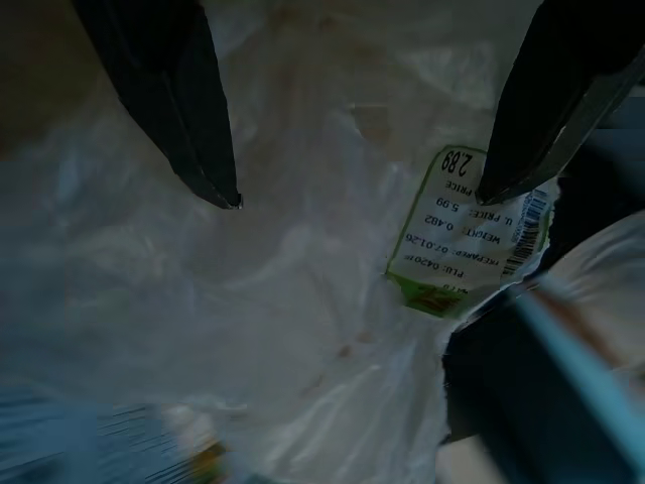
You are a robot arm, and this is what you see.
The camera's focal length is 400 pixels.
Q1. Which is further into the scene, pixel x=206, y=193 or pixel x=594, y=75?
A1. Pixel x=206, y=193

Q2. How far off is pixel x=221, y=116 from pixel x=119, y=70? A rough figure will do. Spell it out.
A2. Three centimetres

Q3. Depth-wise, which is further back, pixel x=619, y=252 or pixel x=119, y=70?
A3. Pixel x=619, y=252

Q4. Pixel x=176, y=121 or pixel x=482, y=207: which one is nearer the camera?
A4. Pixel x=176, y=121

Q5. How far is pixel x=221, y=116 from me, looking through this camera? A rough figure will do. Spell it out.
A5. Nine centimetres

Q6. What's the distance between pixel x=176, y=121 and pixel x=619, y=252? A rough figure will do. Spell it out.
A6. One hundred five centimetres

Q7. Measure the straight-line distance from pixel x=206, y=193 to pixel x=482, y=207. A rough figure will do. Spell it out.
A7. Eight centimetres

